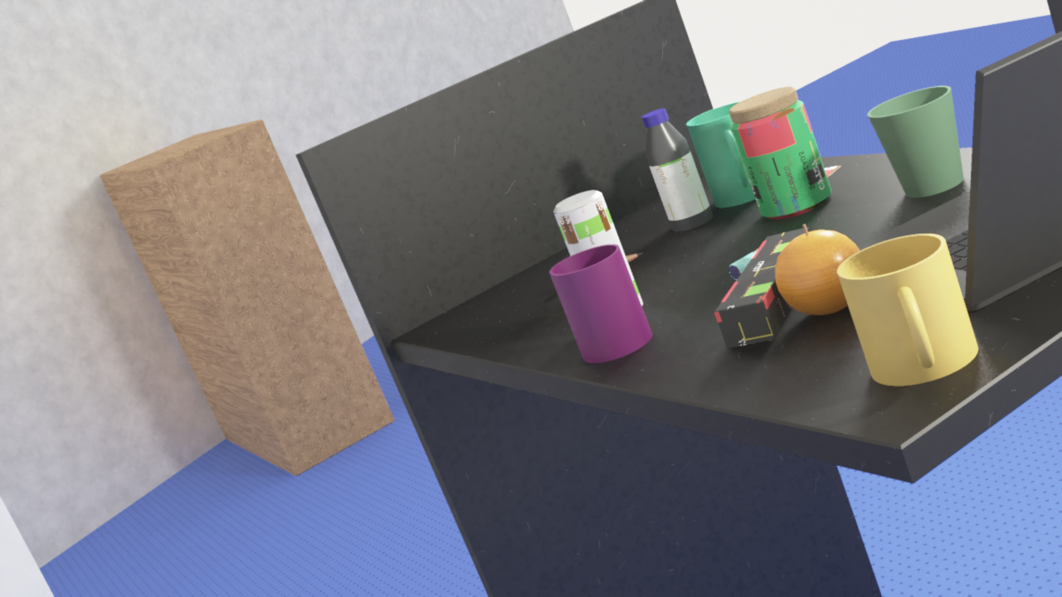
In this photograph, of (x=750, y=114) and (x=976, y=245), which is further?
(x=750, y=114)

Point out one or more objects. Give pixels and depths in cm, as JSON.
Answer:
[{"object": "box", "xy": [756, 298], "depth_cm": 113.9}, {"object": "jar", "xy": [780, 153], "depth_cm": 145.0}]

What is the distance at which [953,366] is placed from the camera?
0.938 metres

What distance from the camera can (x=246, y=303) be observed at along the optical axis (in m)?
3.956

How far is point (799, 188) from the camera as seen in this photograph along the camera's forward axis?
57.48 inches

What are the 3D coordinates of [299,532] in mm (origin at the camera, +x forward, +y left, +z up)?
(3599, 641, -651)

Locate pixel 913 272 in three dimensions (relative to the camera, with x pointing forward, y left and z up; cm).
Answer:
(91.8, -27.1, 1.9)

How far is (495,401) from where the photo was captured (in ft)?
5.602

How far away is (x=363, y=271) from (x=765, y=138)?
1.696 feet

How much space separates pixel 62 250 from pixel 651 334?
3536 mm

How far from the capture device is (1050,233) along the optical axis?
1.015 meters

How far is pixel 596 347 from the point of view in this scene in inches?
49.05

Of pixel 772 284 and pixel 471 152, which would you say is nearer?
pixel 772 284

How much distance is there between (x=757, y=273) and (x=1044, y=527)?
1.346 m

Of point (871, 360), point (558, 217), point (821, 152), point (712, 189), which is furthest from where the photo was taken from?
point (821, 152)

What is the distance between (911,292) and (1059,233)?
194 mm

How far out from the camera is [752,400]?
1027mm

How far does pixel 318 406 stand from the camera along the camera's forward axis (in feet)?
13.398
